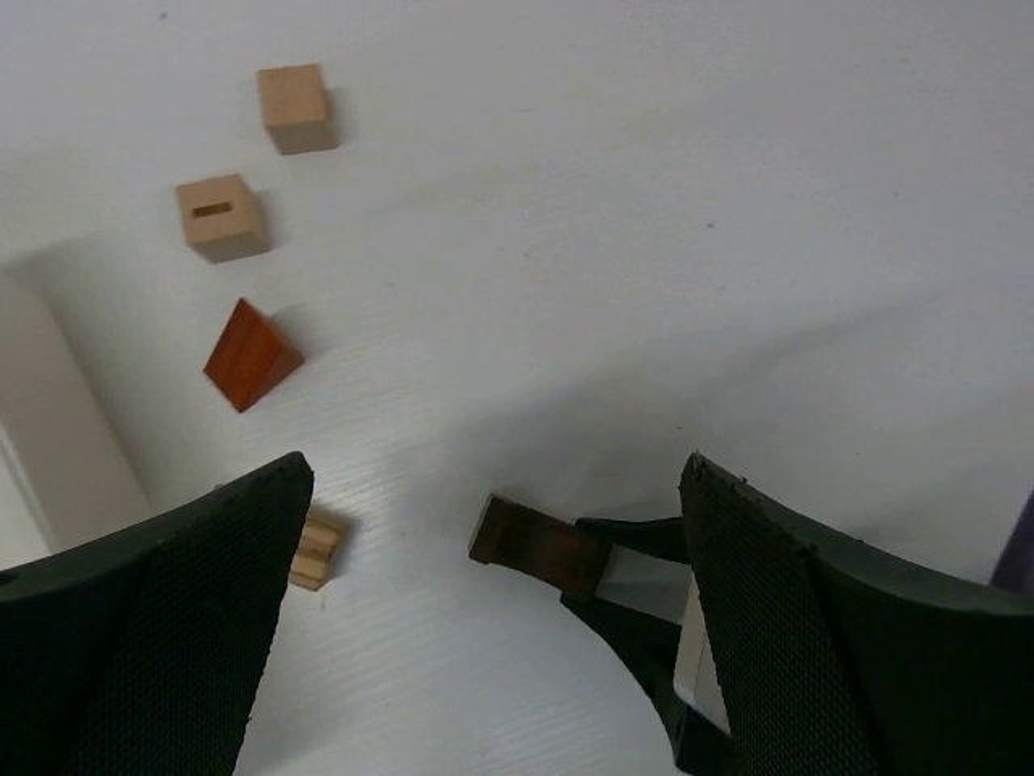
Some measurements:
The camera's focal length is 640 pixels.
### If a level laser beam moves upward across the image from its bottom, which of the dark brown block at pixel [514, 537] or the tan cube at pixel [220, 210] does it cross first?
the dark brown block

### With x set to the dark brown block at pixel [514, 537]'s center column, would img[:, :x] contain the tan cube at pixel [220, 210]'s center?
yes

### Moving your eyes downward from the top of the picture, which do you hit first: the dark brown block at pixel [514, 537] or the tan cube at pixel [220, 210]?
the tan cube

